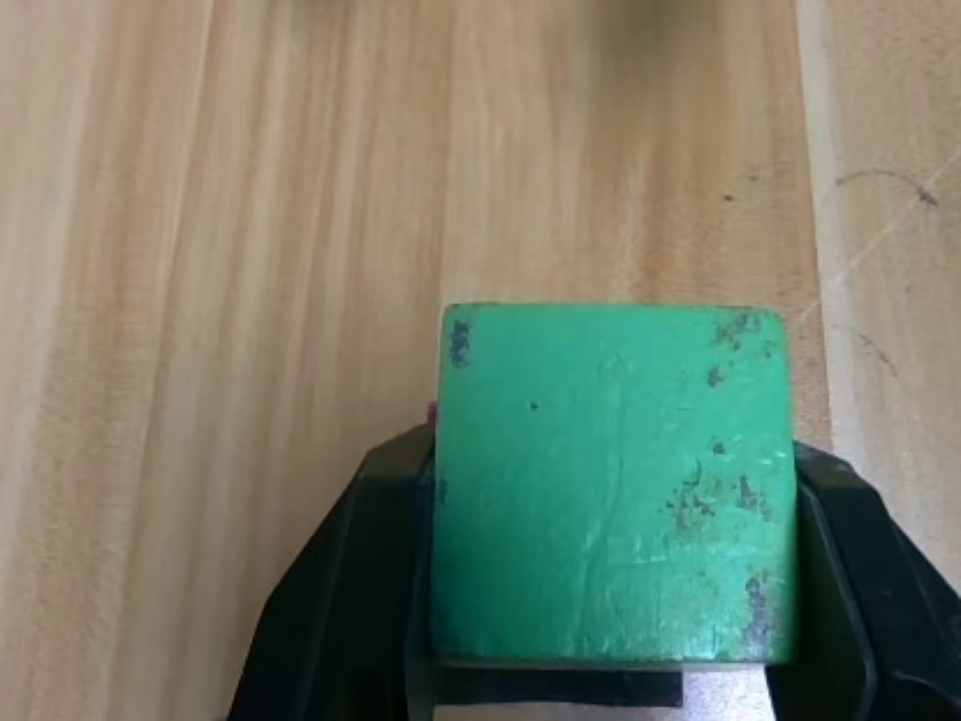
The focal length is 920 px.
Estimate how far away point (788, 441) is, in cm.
10.2
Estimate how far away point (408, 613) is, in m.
0.08
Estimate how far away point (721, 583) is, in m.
0.10
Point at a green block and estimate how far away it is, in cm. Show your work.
Position in the image: (614, 529)
Edges: (436, 484), (795, 484)
Span in pixels = 795 - 436 = 359 px
Actual span ≈ 3.9 cm
Distance = focal length * actual span / span in pixels = 920 * 3.9 / 359 = 10.0 cm
